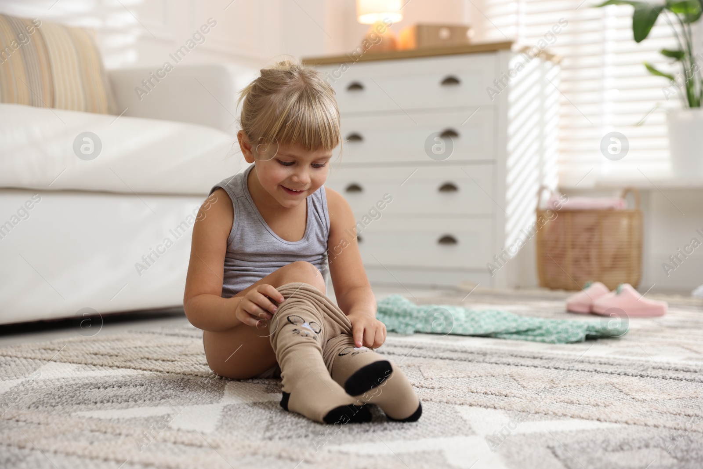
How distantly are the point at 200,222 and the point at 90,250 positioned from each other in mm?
585

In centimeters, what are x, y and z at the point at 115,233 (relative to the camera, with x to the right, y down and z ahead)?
(-51, 0, 142)

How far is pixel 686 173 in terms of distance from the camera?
7.64 ft

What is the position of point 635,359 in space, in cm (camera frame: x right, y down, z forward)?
(47, 21, 109)

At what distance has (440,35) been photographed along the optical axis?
251cm

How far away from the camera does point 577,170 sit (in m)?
2.71

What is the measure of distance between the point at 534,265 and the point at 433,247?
0.44m

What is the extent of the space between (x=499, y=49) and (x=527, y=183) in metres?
0.48

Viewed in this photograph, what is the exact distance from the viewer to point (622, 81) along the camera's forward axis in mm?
2652

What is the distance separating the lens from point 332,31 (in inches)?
122

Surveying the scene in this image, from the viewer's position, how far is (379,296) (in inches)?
80.0

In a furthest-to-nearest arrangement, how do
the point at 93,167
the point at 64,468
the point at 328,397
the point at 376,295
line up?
the point at 376,295, the point at 93,167, the point at 328,397, the point at 64,468

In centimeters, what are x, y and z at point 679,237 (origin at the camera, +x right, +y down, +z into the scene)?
(126, 1, 255)

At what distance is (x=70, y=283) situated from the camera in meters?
1.34

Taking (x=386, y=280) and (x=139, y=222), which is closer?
(x=139, y=222)

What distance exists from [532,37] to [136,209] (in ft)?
6.47

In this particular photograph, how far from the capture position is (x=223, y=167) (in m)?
1.62

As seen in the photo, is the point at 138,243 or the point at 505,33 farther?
the point at 505,33

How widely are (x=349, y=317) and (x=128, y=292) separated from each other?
776 mm

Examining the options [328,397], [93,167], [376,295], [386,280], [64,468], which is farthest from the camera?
[386,280]

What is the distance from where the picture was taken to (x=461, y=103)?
7.64 feet

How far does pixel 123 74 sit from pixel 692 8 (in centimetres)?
185

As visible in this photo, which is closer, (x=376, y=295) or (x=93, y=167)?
(x=93, y=167)
